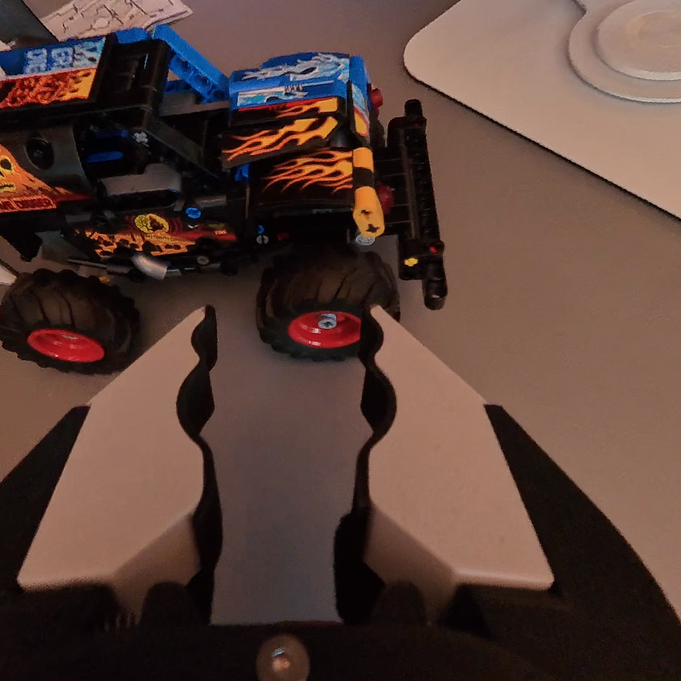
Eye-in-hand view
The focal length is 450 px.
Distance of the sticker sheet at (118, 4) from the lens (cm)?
35.0 cm
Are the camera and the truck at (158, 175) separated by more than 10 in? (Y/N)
N
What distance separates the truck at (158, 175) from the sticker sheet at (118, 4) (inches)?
12.7 in
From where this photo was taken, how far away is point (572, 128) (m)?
0.243 m
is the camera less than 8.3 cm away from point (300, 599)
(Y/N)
N
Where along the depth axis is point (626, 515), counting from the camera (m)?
0.167 m
